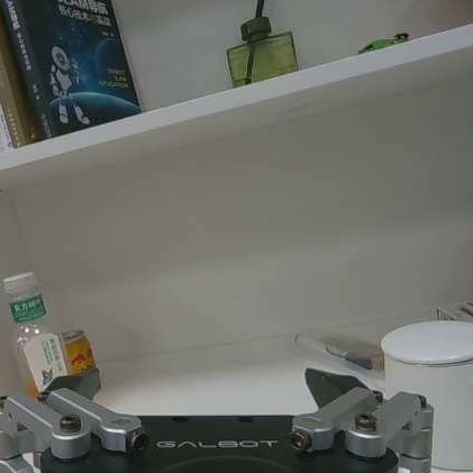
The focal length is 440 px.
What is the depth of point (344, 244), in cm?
65.2
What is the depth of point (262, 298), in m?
0.692
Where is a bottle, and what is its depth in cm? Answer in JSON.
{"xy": [266, 55], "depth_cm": 58.2}
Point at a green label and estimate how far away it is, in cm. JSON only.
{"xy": [27, 309], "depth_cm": 53.9}
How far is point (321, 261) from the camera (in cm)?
66.3
